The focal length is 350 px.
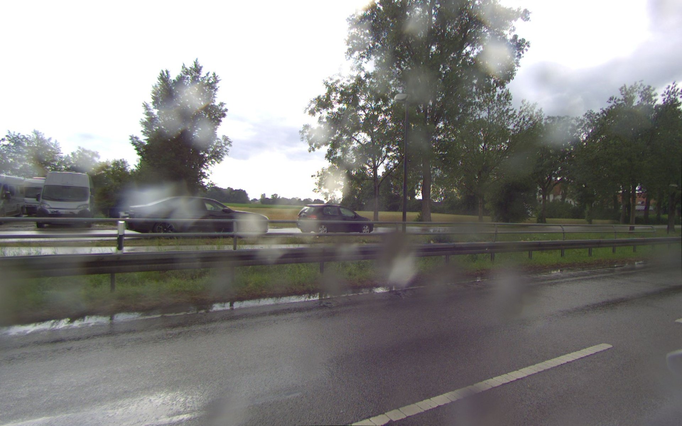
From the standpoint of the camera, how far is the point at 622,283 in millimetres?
7924

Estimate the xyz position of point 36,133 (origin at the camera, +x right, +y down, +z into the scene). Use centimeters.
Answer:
(-4363, -1122, 4963)

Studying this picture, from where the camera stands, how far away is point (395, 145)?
2832 cm

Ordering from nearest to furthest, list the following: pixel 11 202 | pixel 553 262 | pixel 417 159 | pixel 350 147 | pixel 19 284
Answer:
pixel 19 284
pixel 553 262
pixel 11 202
pixel 350 147
pixel 417 159

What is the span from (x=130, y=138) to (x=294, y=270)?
2705 centimetres

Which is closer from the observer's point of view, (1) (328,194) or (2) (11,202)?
(2) (11,202)

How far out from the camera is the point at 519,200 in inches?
1557

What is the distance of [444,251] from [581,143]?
41.5 meters

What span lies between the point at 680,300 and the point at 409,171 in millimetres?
27315

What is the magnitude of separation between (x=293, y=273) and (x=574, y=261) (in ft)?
31.3

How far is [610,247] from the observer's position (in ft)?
52.0

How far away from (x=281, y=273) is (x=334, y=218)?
168 centimetres

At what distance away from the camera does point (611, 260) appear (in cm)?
1309

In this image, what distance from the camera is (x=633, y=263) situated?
1159 cm

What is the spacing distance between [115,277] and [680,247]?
905 inches

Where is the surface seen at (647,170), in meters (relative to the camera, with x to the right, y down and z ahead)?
(27.27, -3.87, 31.36)

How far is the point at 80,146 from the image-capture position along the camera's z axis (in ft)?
93.9

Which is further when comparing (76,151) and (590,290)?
(76,151)

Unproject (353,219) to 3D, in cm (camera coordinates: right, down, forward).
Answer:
(23, 8, 829)

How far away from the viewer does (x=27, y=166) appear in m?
47.2

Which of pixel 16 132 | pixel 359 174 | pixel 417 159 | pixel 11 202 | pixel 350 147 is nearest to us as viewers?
pixel 11 202

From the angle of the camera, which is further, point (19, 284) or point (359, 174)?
point (359, 174)

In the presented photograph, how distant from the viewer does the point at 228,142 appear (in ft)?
106
